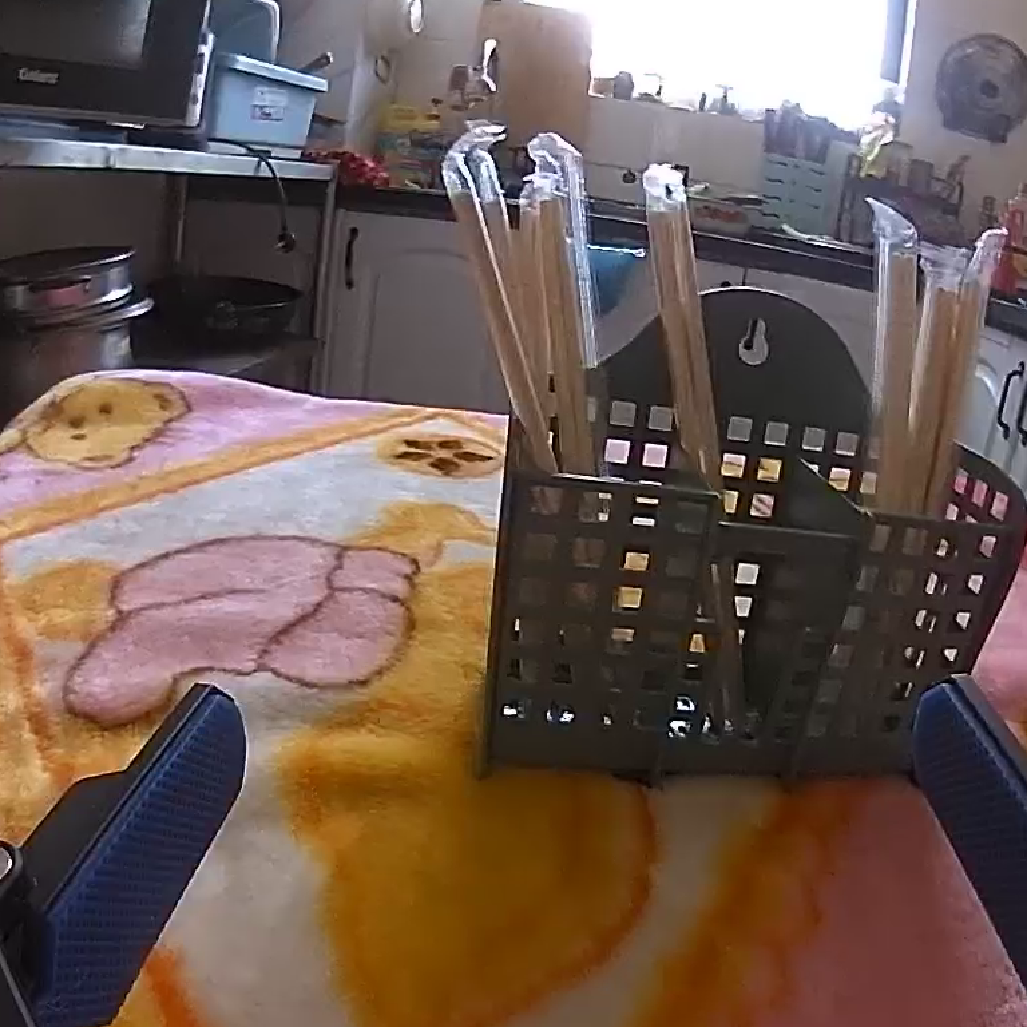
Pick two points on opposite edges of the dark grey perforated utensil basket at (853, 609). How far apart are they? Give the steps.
Real span ≈ 17.3 cm
Edge pixels: (745, 772), (780, 296)
Span in pixels = √((780 - 745)² + (772 - 296)²) = 477 px
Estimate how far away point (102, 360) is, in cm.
90.3
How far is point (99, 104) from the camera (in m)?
0.69
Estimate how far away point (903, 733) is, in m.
0.27
